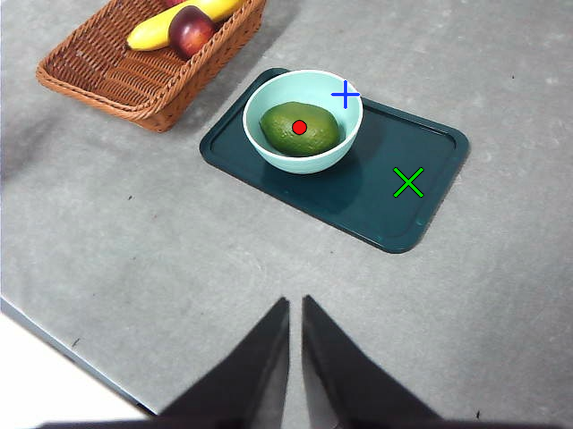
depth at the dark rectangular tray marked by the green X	16 in
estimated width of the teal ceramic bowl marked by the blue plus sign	5 in
